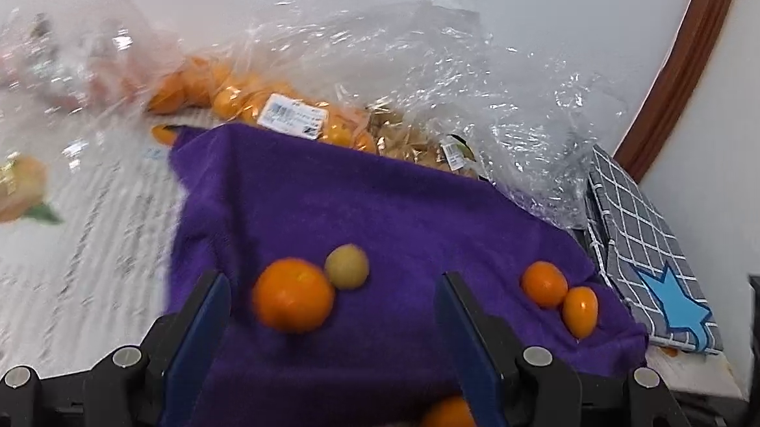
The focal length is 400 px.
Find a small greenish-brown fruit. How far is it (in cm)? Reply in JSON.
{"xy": [347, 268], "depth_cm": 22.9}
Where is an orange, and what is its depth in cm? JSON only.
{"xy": [293, 294], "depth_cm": 18.9}
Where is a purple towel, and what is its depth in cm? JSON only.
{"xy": [267, 197], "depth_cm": 28.9}
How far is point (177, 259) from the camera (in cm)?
18.0
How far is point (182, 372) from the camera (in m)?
0.07
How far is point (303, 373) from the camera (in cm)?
14.4
